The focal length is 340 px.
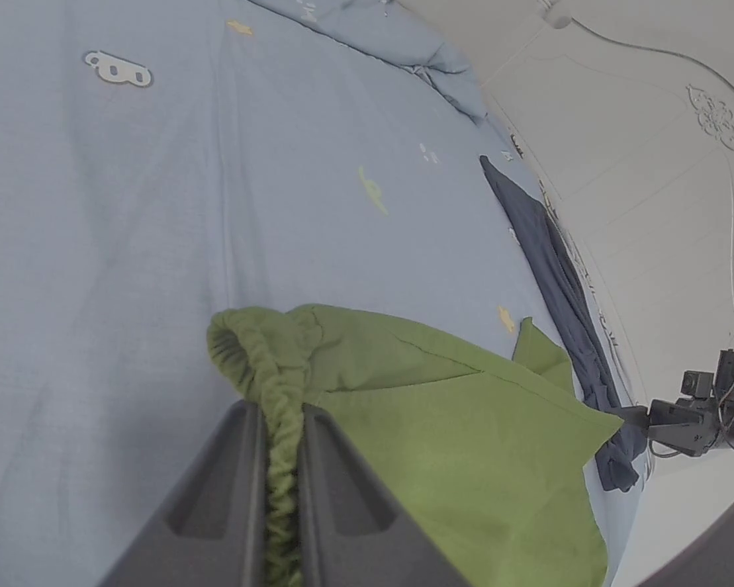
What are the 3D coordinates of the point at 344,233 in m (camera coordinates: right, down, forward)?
(-0.016, -0.045, 0.257)

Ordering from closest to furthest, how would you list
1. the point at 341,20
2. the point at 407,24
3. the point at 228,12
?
the point at 228,12 → the point at 341,20 → the point at 407,24

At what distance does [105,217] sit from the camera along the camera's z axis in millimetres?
131

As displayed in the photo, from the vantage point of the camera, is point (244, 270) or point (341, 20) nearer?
point (244, 270)

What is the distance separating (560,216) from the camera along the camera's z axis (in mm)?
970

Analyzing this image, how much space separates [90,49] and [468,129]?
76.7cm

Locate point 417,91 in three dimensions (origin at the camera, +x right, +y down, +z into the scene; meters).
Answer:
(0.114, -0.384, 0.604)

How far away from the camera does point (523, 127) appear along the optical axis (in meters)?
1.055

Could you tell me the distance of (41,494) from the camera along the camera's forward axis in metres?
0.081

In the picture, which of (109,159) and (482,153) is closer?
(109,159)

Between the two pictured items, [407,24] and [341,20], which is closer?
[341,20]

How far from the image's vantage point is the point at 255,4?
1.133ft

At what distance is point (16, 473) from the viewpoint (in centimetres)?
7.6

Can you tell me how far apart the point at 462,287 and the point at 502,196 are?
1.104 feet

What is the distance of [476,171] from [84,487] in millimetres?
652

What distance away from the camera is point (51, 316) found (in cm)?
10.2

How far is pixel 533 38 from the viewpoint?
98.1cm

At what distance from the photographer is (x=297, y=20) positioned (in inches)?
15.48

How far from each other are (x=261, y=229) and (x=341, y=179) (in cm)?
11.2

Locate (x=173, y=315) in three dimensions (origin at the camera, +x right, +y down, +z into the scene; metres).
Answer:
(-0.088, 0.013, 0.144)

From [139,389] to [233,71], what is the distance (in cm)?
26.9

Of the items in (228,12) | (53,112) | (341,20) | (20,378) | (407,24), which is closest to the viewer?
(20,378)

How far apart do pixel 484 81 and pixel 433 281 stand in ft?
3.896
